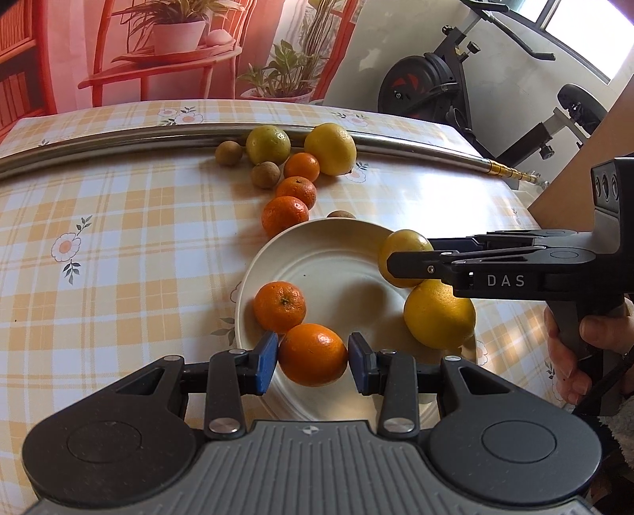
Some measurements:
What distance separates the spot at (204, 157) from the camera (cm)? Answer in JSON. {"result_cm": 29.2}
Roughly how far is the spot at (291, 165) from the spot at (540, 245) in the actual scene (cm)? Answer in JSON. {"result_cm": 23.3}
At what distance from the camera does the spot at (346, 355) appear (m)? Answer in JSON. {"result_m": 0.137}
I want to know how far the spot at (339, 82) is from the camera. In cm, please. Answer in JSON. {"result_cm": 128.3}
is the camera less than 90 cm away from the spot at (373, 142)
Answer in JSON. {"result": true}
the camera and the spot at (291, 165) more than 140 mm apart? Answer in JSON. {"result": true}
